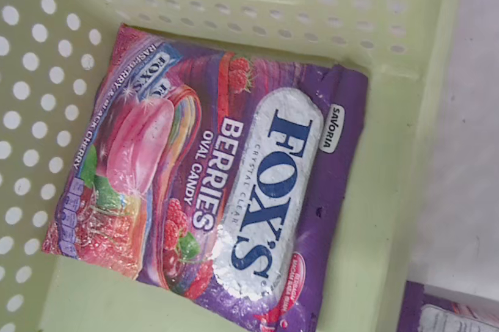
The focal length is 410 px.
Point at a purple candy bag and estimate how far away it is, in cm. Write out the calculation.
Pixel: (204, 188)
Endpoints: (178, 293), (256, 57)
Span in pixels = sqrt((256 - 178)^2 + (293 - 57)^2) = 249 px
Real span: about 12.5 cm
Distance = focal length * real span / span in pixels = 410 * 12.5 / 249 = 20.6 cm
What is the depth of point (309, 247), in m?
0.203
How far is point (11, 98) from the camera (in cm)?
21.8
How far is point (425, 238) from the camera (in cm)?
20.6
